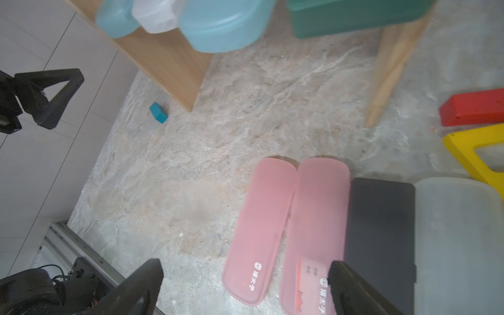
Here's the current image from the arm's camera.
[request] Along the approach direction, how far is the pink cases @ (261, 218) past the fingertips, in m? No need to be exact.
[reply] 0.17 m
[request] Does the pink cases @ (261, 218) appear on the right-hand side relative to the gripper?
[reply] Yes
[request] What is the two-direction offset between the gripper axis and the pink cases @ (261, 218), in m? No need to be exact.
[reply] Right: 0.03 m, down: 0.12 m
